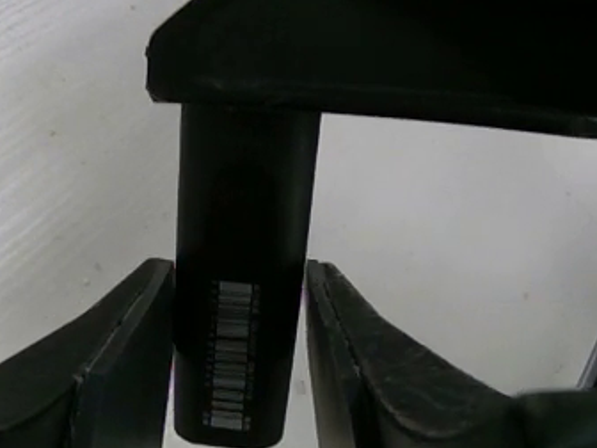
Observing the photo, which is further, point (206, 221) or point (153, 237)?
point (153, 237)

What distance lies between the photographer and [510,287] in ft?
1.357

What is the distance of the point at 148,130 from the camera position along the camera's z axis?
272mm

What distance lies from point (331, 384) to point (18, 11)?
0.202 meters

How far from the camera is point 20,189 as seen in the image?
0.777 feet

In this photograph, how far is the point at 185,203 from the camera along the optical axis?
13.4 cm

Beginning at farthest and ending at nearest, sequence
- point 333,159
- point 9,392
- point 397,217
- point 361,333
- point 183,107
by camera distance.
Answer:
point 397,217
point 333,159
point 183,107
point 361,333
point 9,392

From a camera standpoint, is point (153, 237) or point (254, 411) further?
point (153, 237)

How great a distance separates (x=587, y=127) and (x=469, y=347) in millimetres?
289

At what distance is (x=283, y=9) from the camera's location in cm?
11.6

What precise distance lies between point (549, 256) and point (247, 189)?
356 millimetres

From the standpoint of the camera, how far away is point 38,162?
242 millimetres

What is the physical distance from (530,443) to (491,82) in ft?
0.278

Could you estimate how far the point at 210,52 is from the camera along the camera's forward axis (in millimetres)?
119

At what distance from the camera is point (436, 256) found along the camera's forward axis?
0.374 metres

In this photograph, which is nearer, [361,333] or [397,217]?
[361,333]

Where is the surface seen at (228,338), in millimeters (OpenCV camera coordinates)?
(-14, 23, 139)

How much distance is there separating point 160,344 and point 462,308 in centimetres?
27.8

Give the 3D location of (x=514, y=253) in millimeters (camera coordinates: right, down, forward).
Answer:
(128, 17, 421)

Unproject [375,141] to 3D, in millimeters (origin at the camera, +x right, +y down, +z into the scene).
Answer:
(39, -42, 355)

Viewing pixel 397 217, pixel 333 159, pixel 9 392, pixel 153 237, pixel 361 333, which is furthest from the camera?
pixel 397 217

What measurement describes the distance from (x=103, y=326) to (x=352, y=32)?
0.062 metres

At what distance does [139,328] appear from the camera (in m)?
0.108
